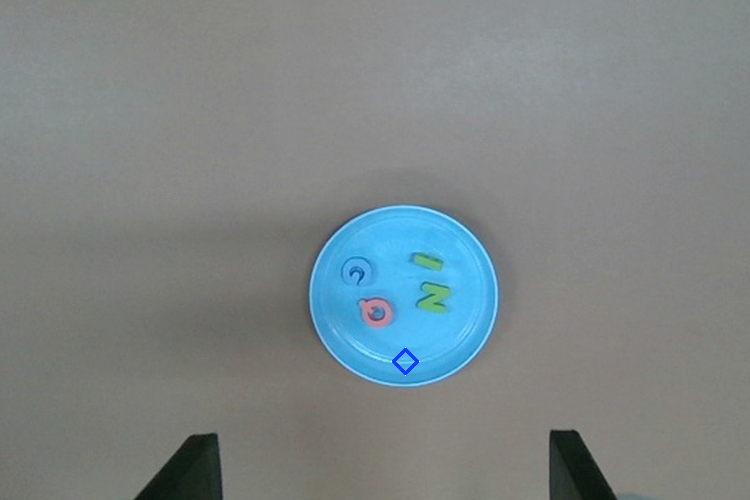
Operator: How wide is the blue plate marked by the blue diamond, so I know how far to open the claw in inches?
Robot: 7.8in
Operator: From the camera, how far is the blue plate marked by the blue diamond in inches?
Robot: 24.2in
